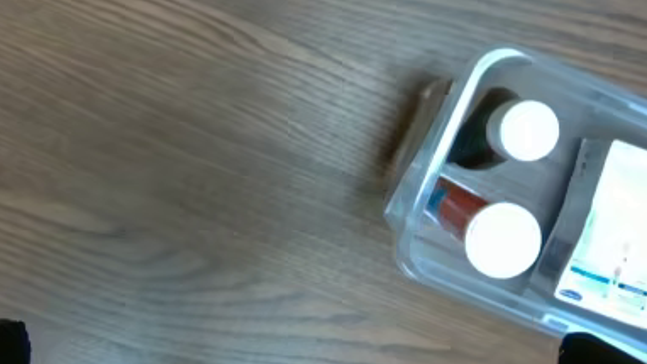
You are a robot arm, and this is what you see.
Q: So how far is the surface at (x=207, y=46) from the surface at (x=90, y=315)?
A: 0.204m
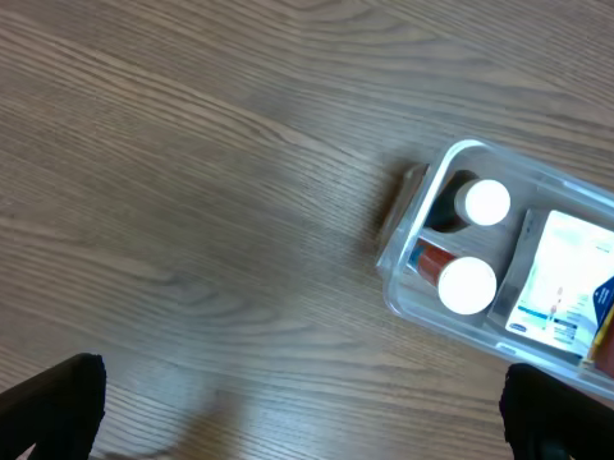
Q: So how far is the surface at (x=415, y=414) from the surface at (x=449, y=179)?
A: 0.239m
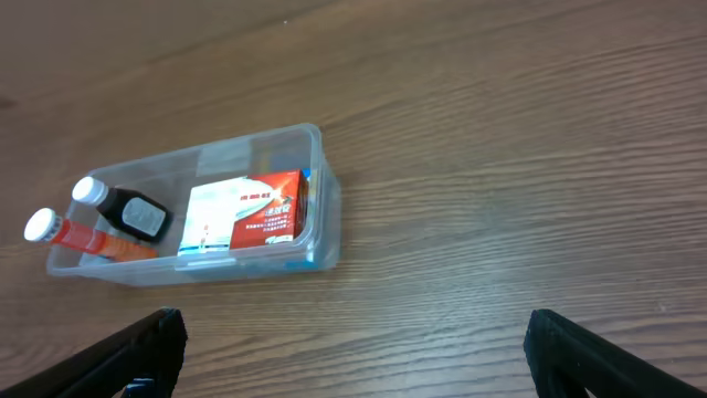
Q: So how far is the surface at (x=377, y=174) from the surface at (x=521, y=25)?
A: 0.274m
